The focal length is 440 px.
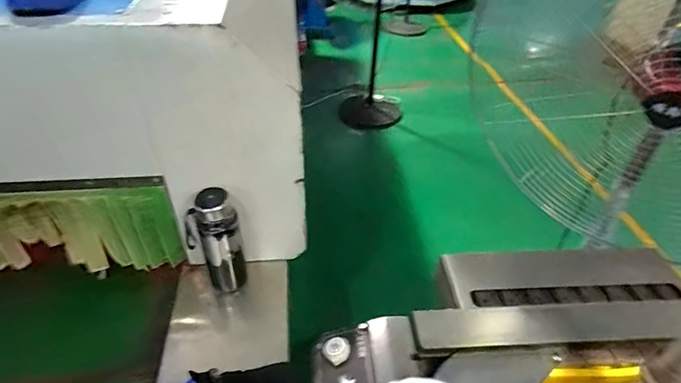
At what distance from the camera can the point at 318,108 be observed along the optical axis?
9.410ft

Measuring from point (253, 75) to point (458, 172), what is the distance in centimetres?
179.5

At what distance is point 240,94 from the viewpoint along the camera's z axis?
0.849 meters

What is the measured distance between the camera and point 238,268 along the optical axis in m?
0.955

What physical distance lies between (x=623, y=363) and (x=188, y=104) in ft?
2.592

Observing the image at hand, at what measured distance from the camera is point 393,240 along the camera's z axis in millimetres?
2478

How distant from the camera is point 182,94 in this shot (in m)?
0.798

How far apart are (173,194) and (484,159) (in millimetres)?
1859

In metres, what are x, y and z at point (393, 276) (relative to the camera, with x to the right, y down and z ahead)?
(0.290, 0.470, 2.418)

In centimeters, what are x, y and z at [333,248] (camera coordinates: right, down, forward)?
(-4.1, 32.8, 252.1)

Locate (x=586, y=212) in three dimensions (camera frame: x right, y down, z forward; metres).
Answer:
(0.599, 0.051, 1.074)

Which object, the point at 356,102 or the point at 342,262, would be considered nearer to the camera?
the point at 342,262

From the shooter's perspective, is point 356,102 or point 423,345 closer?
point 423,345

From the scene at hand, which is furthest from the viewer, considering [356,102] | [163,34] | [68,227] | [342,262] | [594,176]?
[356,102]

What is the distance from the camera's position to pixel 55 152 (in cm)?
86.4

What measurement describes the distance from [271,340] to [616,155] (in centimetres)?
89.2

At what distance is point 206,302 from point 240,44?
0.553m

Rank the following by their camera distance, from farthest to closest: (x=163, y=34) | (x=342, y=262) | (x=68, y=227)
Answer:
(x=342, y=262), (x=68, y=227), (x=163, y=34)

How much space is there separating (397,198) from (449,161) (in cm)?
35.3

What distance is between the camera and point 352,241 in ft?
8.182

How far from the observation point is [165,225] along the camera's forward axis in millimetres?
923

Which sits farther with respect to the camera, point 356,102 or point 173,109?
point 356,102

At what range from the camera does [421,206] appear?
8.135 feet
